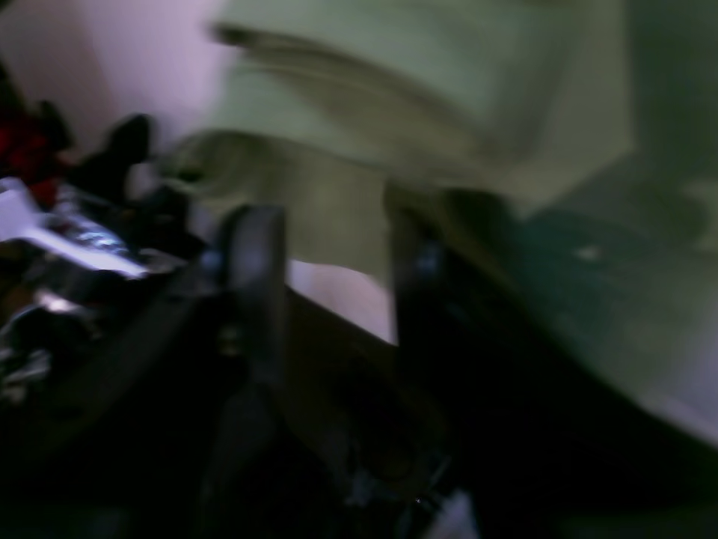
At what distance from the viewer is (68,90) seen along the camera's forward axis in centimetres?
47.2

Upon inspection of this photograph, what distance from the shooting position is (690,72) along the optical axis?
0.103 meters

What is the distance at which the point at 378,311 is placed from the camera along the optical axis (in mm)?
266

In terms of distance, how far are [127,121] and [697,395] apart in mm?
401

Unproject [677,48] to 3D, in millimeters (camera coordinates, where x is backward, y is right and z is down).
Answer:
(-103, 77, -53)

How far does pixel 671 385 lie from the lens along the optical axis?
137mm

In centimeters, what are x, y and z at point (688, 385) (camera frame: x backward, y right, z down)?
(-13.4, 10.3, 3.7)

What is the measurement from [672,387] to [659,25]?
4.19 inches

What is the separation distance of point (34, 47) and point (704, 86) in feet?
2.122

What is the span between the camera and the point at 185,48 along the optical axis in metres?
0.251

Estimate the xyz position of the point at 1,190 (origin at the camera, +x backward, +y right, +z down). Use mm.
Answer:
(-251, -234, -52)

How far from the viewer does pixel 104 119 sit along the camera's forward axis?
17.21 inches

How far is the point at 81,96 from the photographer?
446mm

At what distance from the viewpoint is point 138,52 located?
29.5cm

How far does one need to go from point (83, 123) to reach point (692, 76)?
607 millimetres

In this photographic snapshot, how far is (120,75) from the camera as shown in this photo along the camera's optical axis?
13.52 inches
